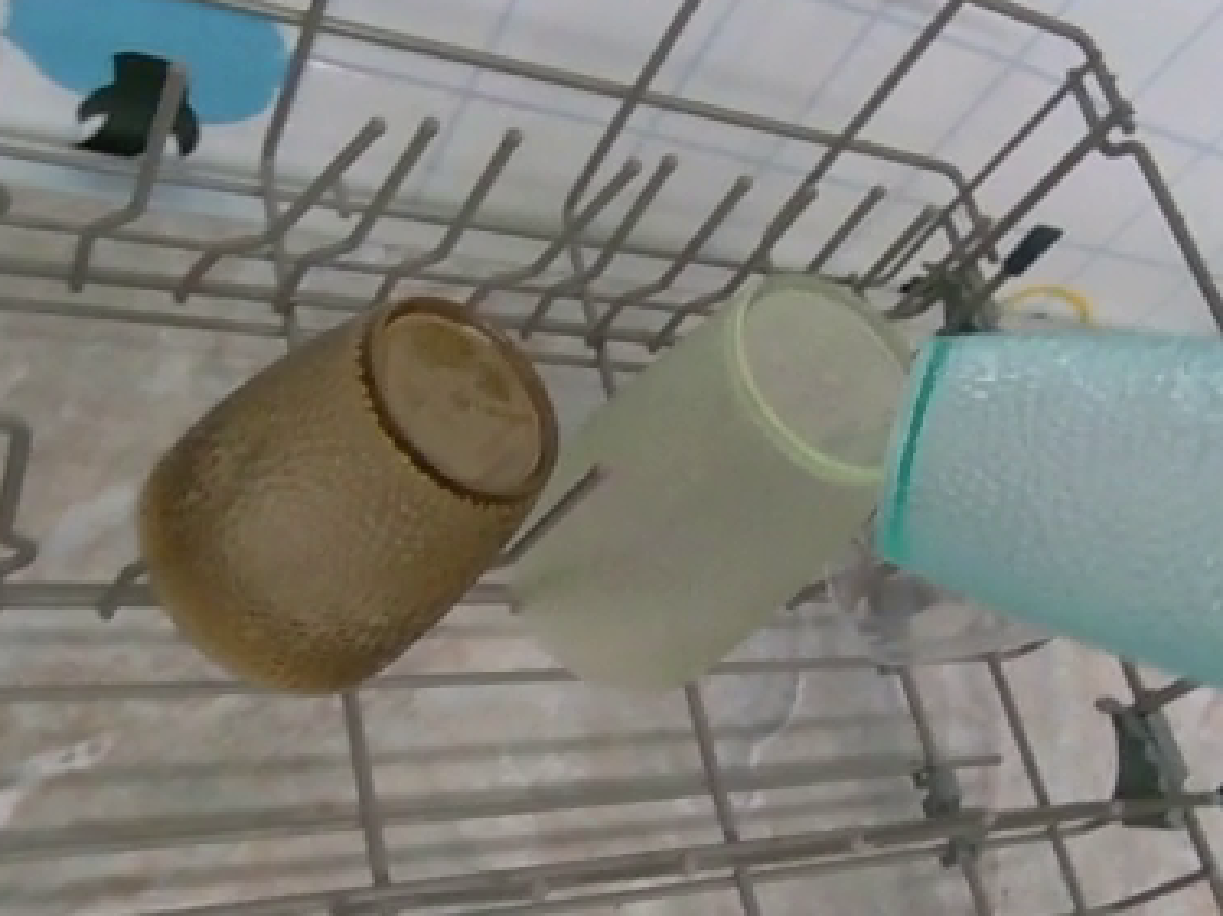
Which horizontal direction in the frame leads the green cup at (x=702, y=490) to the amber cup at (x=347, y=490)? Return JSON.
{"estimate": "left"}
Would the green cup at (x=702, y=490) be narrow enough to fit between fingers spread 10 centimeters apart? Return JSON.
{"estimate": true}
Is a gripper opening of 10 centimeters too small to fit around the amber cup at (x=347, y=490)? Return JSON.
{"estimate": false}
